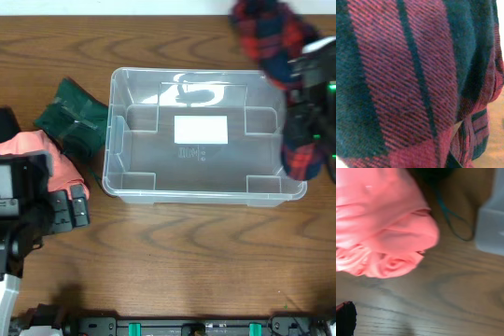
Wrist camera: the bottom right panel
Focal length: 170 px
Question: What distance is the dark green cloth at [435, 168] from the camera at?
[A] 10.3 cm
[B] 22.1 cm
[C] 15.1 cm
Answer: [B] 22.1 cm

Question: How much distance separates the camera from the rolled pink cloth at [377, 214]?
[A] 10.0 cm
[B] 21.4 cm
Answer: [B] 21.4 cm

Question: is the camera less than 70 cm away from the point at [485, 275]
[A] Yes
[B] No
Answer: [A] Yes

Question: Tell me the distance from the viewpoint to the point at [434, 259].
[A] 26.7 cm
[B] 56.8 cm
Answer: [A] 26.7 cm

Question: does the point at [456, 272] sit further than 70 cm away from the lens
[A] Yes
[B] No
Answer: [B] No

